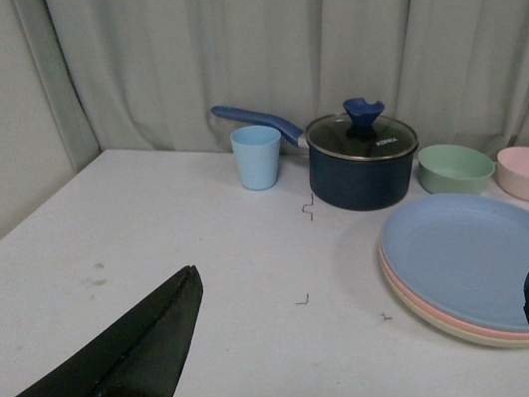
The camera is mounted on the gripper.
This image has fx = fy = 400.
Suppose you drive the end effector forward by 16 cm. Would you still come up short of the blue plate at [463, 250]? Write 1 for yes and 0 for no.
1
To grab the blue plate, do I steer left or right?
right
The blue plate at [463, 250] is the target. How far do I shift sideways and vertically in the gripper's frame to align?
right by 17.1 cm; down by 24.5 cm
